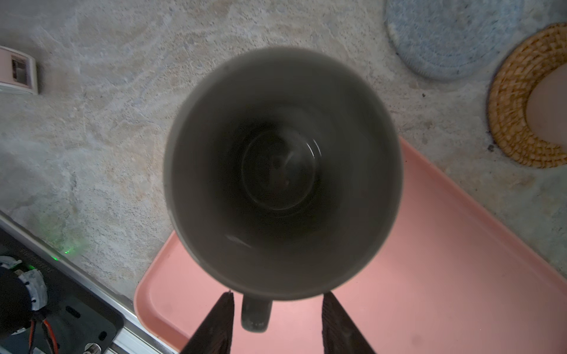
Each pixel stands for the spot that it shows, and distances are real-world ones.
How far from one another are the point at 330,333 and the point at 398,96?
182 mm

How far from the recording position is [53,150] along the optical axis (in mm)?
184

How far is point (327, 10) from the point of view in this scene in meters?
0.165

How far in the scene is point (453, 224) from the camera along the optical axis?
0.602ft

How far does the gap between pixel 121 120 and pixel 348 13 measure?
214 mm

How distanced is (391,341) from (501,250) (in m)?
0.132

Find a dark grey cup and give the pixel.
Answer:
(282, 171)

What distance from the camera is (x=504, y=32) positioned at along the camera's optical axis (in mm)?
158

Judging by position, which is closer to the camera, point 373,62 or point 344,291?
point 373,62

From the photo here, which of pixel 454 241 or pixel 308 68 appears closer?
pixel 308 68

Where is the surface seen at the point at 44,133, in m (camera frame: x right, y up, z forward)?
(-0.209, 0.050, 0.182)

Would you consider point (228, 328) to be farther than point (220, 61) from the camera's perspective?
No

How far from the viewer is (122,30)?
16.9cm

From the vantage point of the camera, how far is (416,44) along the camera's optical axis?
0.161 meters

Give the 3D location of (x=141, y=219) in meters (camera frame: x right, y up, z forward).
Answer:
(-0.127, -0.026, 0.191)

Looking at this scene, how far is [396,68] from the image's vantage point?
0.169 metres

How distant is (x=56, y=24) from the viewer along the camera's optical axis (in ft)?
0.557

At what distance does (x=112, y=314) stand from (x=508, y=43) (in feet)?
1.363
